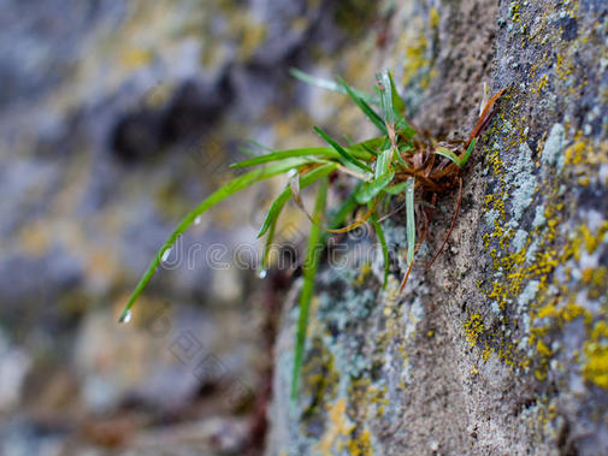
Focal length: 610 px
Measure the width of the thin green leaf @ (308, 284) from the image. [cm] -> 0.3
Whats the length of the green grass sprout
[cm] -> 10.3
Guess how far the green grass sprout is from the lens. [cm] -> 14.9
